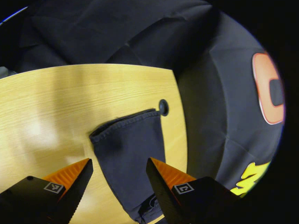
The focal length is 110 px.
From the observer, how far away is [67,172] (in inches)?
2.99

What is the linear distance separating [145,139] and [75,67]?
0.235 m

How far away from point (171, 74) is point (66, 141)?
17.54 inches

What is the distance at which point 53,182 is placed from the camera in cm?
4.6

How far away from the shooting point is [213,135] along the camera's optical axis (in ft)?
1.305

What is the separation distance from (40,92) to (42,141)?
89 mm

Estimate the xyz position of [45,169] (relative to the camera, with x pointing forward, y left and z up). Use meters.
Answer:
(0.092, 0.155, -0.105)

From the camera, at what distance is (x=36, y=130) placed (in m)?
0.096

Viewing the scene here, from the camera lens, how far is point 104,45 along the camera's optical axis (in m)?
0.416

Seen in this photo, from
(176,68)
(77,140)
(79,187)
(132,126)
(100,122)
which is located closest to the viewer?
(79,187)

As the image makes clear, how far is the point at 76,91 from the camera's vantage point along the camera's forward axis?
0.510 feet

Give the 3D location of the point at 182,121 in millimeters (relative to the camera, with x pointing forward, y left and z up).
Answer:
(467, -146, -45)

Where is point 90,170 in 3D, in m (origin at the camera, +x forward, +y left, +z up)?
(0.114, 0.075, -0.090)

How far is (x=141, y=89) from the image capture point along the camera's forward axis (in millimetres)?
284

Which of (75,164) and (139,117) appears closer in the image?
(75,164)

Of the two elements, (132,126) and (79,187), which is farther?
(132,126)

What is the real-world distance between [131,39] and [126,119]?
0.449 m

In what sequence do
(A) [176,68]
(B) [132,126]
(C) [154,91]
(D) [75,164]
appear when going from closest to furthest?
1. (D) [75,164]
2. (B) [132,126]
3. (C) [154,91]
4. (A) [176,68]

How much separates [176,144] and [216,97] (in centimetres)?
25.4

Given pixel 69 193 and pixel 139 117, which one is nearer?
pixel 69 193

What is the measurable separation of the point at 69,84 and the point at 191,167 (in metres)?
0.646

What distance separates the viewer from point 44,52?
0.346m

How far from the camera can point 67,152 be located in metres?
0.131
